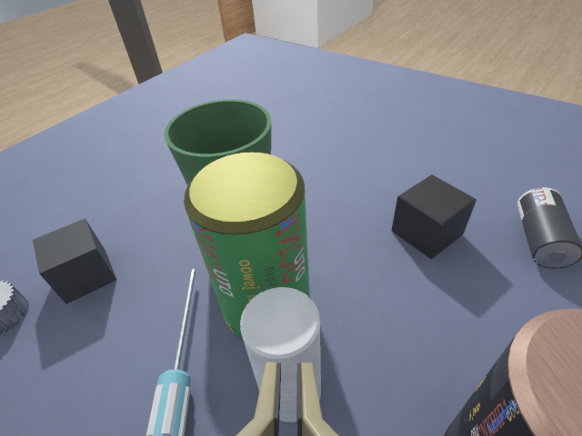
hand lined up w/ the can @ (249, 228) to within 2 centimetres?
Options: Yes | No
No
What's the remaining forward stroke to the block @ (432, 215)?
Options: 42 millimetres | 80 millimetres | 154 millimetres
154 millimetres
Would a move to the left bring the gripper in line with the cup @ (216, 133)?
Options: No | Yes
Yes
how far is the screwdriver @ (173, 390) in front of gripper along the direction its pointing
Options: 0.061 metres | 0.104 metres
0.061 metres
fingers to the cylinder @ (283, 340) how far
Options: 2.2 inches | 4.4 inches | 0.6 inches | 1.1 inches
1.1 inches
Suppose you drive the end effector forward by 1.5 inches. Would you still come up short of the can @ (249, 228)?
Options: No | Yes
Yes
